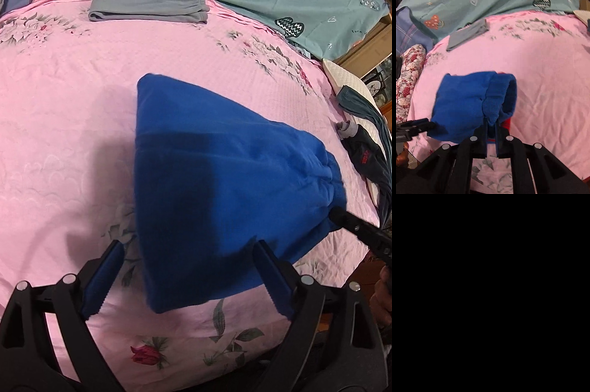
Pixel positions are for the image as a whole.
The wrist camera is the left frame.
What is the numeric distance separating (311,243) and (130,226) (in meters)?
0.173

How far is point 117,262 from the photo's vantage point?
100mm

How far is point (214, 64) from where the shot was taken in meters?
0.257

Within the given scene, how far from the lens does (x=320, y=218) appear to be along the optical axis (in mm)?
158

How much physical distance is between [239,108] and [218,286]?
0.152 m

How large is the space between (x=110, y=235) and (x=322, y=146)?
0.805 ft

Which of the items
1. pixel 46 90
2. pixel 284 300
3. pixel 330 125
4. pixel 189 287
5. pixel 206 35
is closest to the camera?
pixel 284 300

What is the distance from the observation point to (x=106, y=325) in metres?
0.116

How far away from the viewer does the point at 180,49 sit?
9.31 inches

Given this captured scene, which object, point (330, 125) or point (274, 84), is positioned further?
point (330, 125)

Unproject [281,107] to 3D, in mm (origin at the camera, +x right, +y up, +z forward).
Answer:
(166, 168, 298)

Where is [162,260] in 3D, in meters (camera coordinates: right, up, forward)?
(-0.021, -0.041, 0.113)

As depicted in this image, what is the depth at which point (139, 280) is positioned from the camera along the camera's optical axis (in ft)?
0.467

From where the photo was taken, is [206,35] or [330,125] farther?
[330,125]

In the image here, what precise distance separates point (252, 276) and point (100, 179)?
0.503ft

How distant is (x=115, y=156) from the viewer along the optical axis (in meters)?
0.164

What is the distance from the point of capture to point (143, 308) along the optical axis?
134mm
